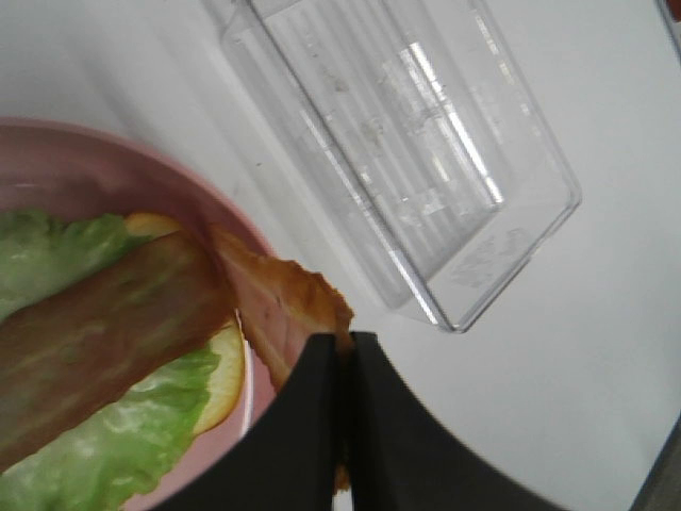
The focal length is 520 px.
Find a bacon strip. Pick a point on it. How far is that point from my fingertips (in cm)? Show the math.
Where the fingertips would meet: pixel (338, 370), depth ≈ 12.1 cm
Bacon strip: pixel (77, 348), depth ≈ 18.6 cm
Forward = object depth - fingertip depth = 18.6 - 12.1 = 6.5 cm
Right of the fingertips ≈ -9.2 cm
Down from the fingertips ≈ 0.9 cm
Distance = √(forward² + right² + down²) = √(6.5² + (-9.2)² + 0.9²) = 11.3 cm
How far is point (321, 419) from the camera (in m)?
0.08
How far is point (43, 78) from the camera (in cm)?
21.8
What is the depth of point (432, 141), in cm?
32.4
